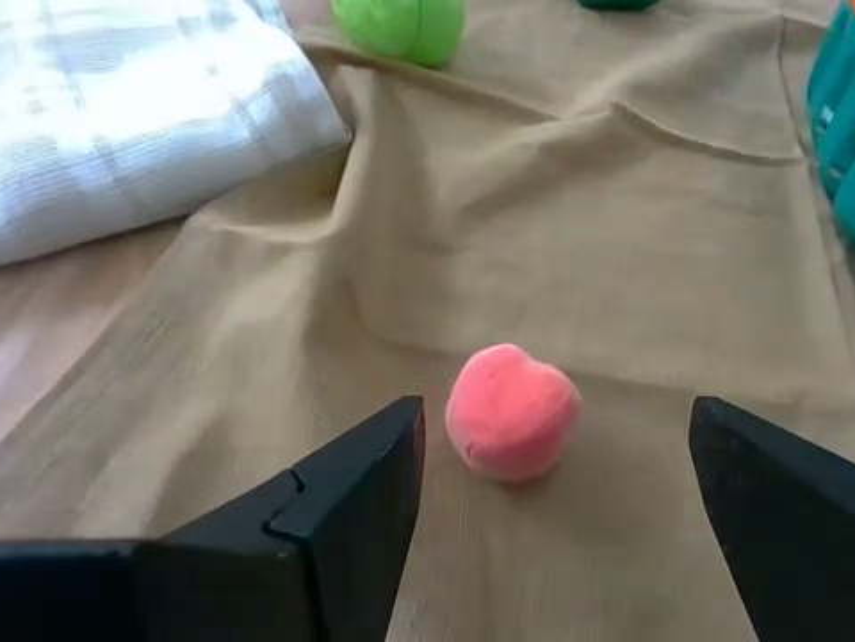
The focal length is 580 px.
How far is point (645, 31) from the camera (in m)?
0.285
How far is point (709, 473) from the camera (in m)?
0.097
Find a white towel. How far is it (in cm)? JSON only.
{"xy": [127, 104], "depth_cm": 17.3}
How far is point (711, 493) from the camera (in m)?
0.096
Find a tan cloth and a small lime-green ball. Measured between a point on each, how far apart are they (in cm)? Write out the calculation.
Tan cloth: at (567, 207), depth ≈ 20.6 cm
Small lime-green ball: at (408, 29), depth ≈ 21.8 cm
Offset across the image ≈ 9.2 cm
Depth offset = 21.8 - 20.6 = 1.2 cm
Total distance = sqrt(offset across the image^2 + depth offset^2) = sqrt(9.2^2 + 1.2^2) = 9.3 cm
